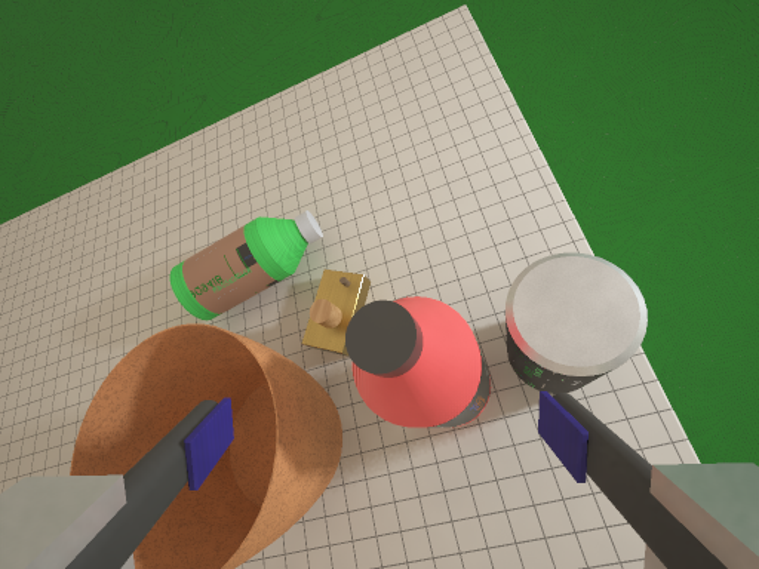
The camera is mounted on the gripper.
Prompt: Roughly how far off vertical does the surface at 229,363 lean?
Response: Approx. 9 deg

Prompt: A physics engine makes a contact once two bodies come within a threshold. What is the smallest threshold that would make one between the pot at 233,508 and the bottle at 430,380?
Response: Approx. 47 mm

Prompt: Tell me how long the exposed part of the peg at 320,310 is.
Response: Approx. 22 mm

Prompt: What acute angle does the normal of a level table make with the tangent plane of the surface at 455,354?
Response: Approx. 30 deg

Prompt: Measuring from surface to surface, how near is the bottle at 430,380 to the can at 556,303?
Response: Approx. 18 mm

